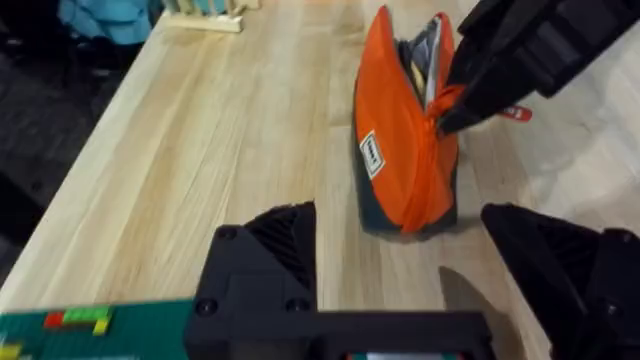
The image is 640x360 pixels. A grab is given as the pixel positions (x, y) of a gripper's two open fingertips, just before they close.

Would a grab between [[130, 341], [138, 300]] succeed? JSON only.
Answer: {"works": false, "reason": "misses"}

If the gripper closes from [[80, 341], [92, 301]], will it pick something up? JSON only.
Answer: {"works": true}

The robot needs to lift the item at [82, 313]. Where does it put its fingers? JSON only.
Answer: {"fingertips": [[73, 343], [90, 299]]}

